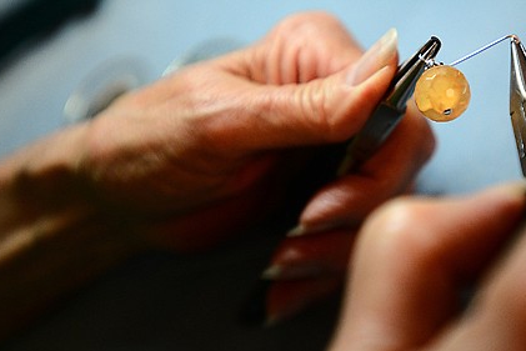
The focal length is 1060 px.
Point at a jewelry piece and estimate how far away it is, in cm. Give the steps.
Location: (446, 88)
Opposite edges: (421, 113), (506, 35)
Size in pixels = sqrt((506 - 421)**2 + (113 - 35)**2) = 115 px
Actual size ~ 3.1 cm
Depth = focal length * actual size / size in pixels = 1060 * 3.1 / 115 = 28.6 cm
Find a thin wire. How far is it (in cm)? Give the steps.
Location: (485, 49)
Opposite edges: (450, 64), (515, 35)
Size in pixels = sqrt((515 - 450)**2 + (64 - 35)**2) = 71 px
Actual size ~ 2.0 cm
Depth = focal length * actual size / size in pixels = 1060 * 2.0 / 71 = 29.9 cm
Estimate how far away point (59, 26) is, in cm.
45.9
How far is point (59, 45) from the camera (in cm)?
45.5
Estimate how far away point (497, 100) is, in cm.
34.2
